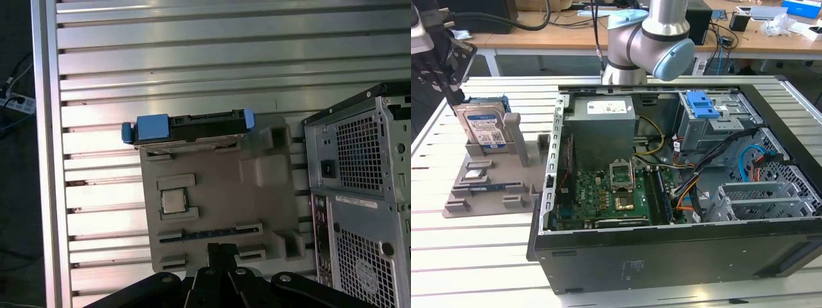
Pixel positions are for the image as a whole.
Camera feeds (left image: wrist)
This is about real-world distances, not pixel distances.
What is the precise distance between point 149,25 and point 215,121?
25.0 cm

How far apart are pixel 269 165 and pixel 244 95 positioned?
0.592 feet

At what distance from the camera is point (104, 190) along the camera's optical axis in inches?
14.68

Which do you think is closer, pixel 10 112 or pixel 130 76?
pixel 130 76

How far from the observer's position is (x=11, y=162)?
3.864ft

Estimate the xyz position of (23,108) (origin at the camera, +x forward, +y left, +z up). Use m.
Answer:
(1.176, 0.850, 0.230)

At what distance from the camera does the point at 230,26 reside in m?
0.386

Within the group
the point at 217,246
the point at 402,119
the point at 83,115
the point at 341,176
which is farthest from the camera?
the point at 83,115

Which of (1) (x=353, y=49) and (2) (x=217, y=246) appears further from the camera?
(1) (x=353, y=49)

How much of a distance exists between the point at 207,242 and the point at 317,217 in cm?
15.8

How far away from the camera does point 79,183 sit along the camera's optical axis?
0.376 meters

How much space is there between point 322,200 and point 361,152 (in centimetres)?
9.0

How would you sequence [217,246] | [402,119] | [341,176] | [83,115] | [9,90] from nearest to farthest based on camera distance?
[217,246]
[402,119]
[341,176]
[83,115]
[9,90]

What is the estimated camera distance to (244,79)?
38.4cm

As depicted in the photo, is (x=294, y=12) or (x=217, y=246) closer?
(x=217, y=246)

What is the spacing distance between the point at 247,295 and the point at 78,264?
364mm

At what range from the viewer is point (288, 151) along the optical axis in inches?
14.82

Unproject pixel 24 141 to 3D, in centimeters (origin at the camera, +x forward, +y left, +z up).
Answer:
(118.4, 84.9, 7.7)

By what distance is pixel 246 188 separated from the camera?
370 millimetres

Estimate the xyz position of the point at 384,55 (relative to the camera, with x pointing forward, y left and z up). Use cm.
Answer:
(39.0, -28.0, 15.9)

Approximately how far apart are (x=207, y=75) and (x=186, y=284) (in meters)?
0.326

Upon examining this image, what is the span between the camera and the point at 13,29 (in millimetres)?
1223

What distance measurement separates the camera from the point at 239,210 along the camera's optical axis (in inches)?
14.49
